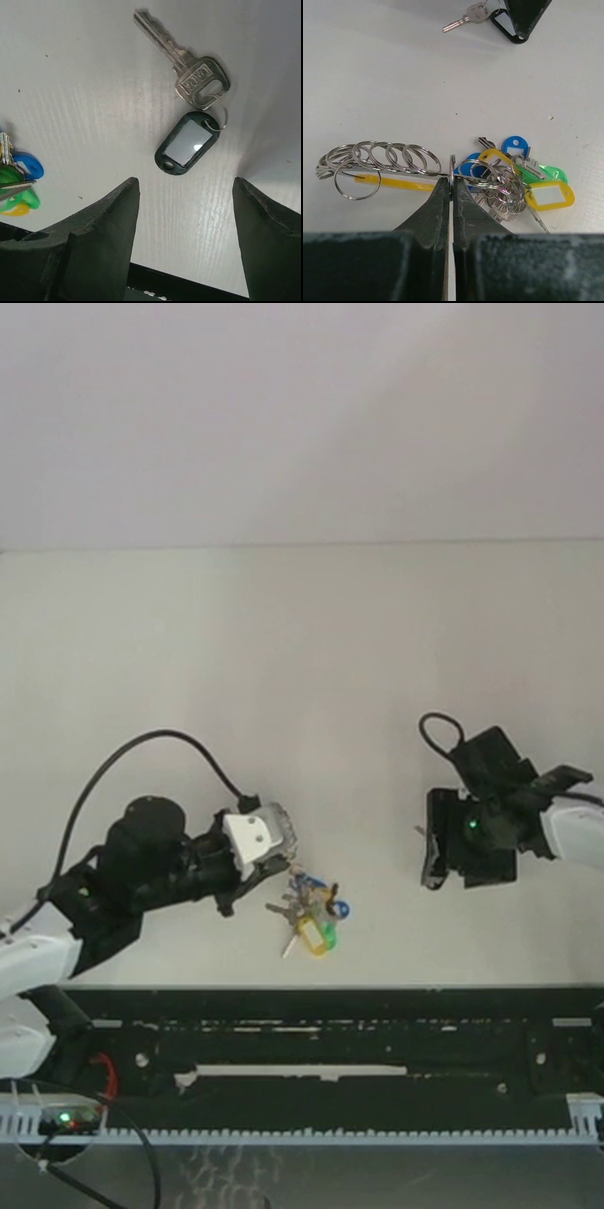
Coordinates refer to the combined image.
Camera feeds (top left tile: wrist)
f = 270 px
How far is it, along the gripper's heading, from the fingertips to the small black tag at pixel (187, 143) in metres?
0.014 m ahead.
